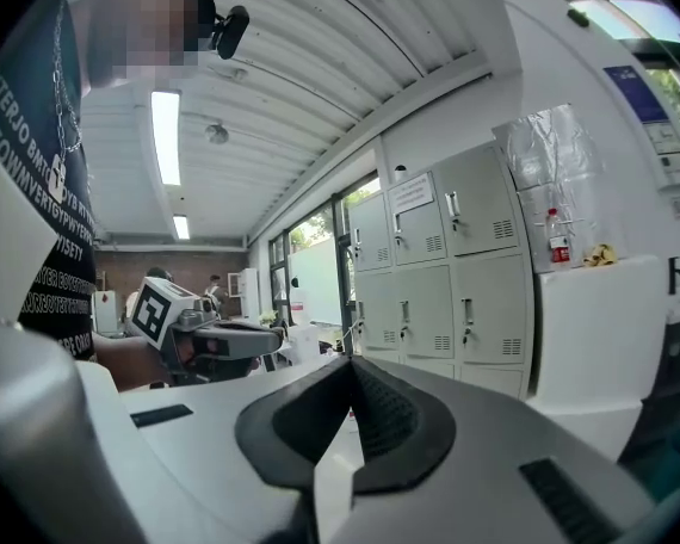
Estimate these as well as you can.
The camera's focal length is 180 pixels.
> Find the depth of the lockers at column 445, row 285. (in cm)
approx. 70.3 centimetres
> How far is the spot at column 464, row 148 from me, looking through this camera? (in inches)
approx. 36.1 inches
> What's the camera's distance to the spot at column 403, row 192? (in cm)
approx. 84.6 centimetres
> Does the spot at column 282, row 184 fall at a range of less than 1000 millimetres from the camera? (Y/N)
N
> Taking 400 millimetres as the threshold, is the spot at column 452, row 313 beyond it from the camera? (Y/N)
Y
